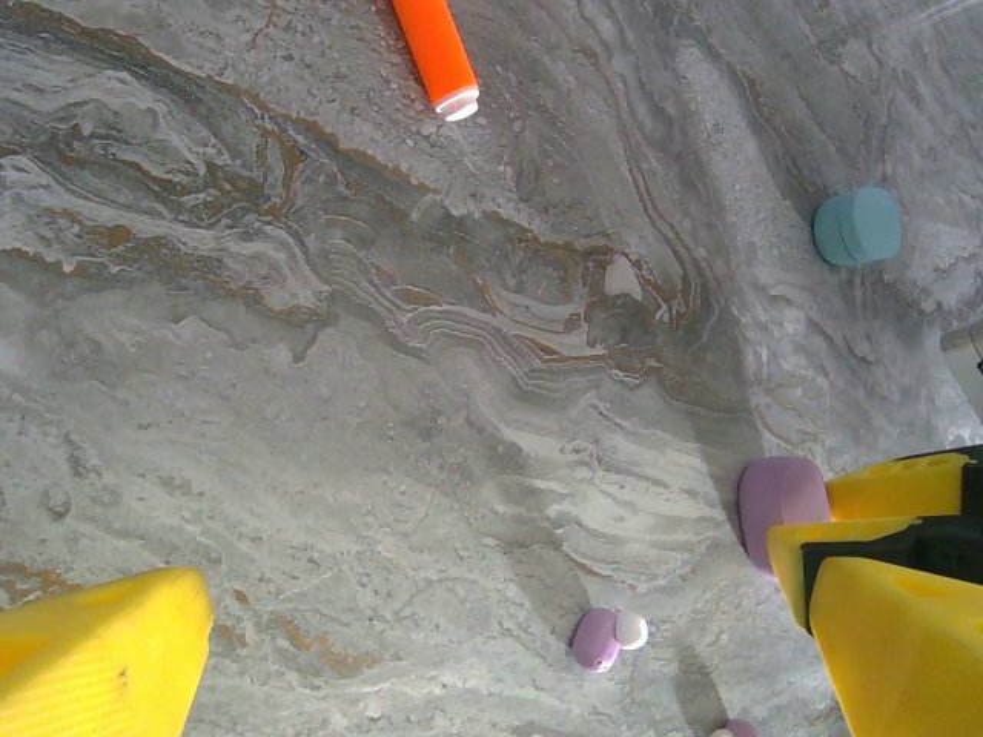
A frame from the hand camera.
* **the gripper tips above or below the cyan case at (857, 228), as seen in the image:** Below.
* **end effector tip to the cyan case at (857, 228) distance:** 0.314 metres.
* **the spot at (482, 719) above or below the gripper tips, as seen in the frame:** Below.
